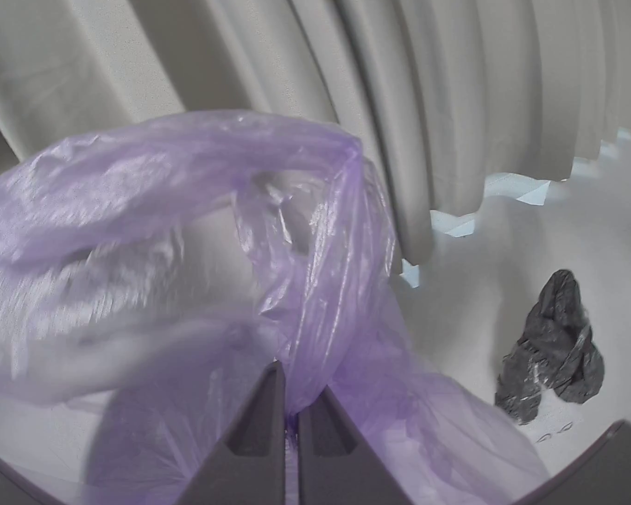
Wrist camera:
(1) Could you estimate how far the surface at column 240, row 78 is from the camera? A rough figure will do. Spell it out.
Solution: two hundred thirty-nine millimetres
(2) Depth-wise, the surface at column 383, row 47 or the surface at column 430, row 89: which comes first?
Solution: the surface at column 383, row 47
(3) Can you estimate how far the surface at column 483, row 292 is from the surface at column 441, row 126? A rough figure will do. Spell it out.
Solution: two hundred eighty-one millimetres
